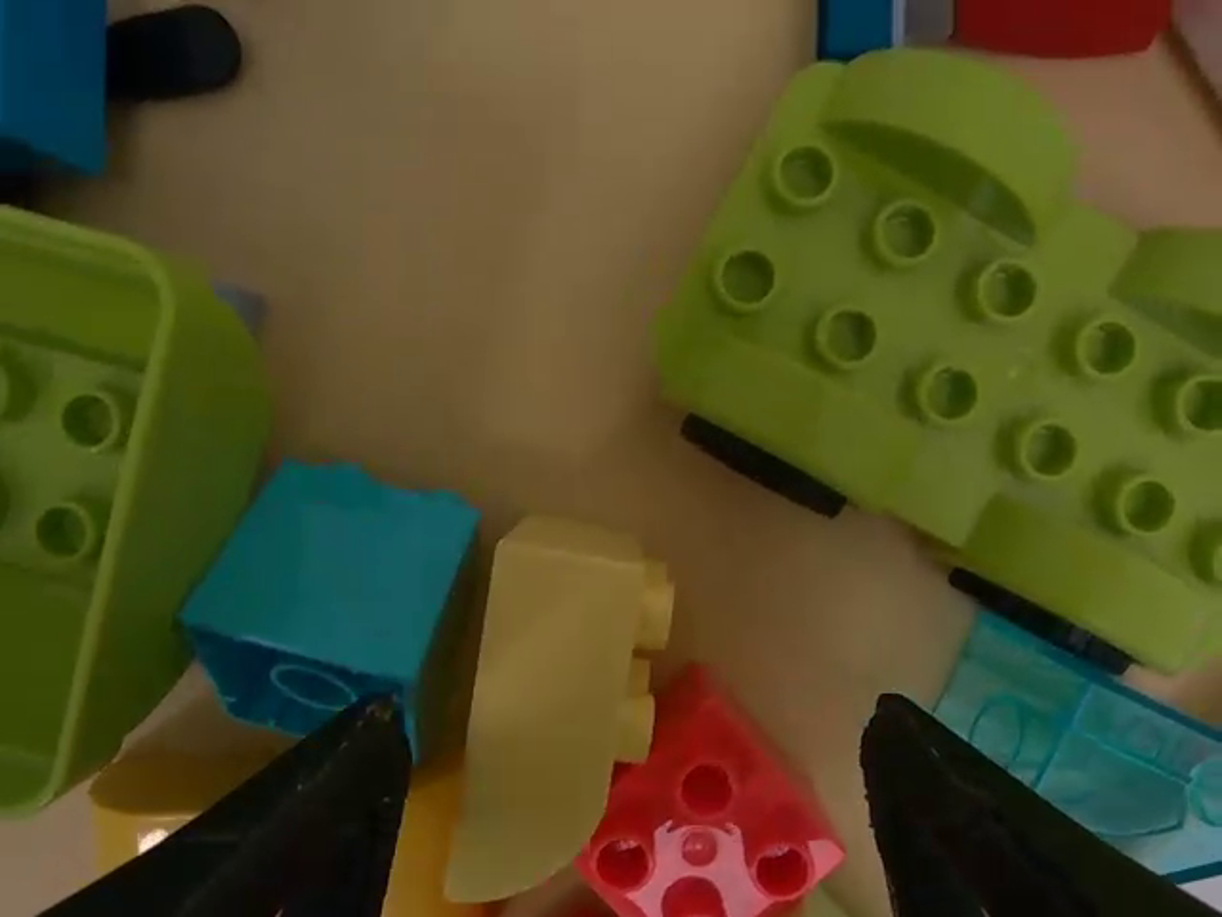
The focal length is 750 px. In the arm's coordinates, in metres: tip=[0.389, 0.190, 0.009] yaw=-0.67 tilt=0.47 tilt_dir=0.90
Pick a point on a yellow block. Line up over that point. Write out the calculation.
Yellow block: pixel (545, 705)
Going straight down, the gripper lands at: (631, 727)
Gap right in the image ≈ -0.012 m
Gap up in the image ≈ 0.003 m
Image right, in the arm's axes = (cos(yaw), sin(yaw)) = (cos(-0.67), sin(-0.67)) = (0.784, -0.621)
Image up, in the arm's axes = (-sin(yaw), cos(yaw)) = (0.621, 0.784)
Move = gap right × image right + gap up × image up = -0.012 × (0.784, -0.621) + 0.003 × (0.621, 0.784) = (-0.008, 0.010) m
Goal = tip + move = (0.389, 0.190) + (-0.008, 0.010) = (0.381, 0.200) m
Distance to move = √((-0.008)² + 0.010²) = 0.013 m
Lined up already (within 0.02 m)? 0.013 < 0.02, so yes
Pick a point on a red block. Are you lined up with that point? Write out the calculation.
Red block: pixel (709, 812)
Going straight down, the gripper lands at: (631, 727)
Gap right in the image ≈ 0.011 m
Gap up in the image ≈ -0.016 m
Image right, in the arm's axes = (cos(yaw), sin(yaw)) = (cos(-0.67), sin(-0.67)) = (0.784, -0.621)
Image up, in the arm's axes = (-sin(yaw), cos(yaw)) = (0.621, 0.784)
Move = gap right × image right + gap up × image up = 0.011 × (0.784, -0.621) + (-0.016) × (0.621, 0.784) = (-0.001, -0.019) m
Goal = tip + move = (0.389, 0.190) + (-0.001, -0.019) = (0.388, 0.171) m
Distance to move = √((-0.001)² + (-0.019)²) = 0.019 m
Lined up (within 0.02 m)? 0.019 < 0.02, so yes
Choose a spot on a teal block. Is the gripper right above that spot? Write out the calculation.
Teal block: pixel (333, 583)
Going straight down, the gripper lands at: (631, 727)
Gap right in the image ≈ -0.043 m
Gap up in the image ≈ 0.018 m
Image right, in the arm's axes = (cos(yaw), sin(yaw)) = (cos(-0.67), sin(-0.67)) = (0.784, -0.621)
Image up, in the arm's axes = (-sin(yaw), cos(yaw)) = (0.621, 0.784)
Move = gap right × image right + gap up × image up = -0.043 × (0.784, -0.621) + 0.018 × (0.621, 0.784) = (-0.023, 0.041) m
Goal = tip + move = (0.389, 0.190) + (-0.023, 0.041) = (0.366, 0.231) m
Distance to move = √((-0.023)² + 0.041²) = 0.047 m
Lined up (within 0.02 m)? 0.047 ≥ 0.02, so no
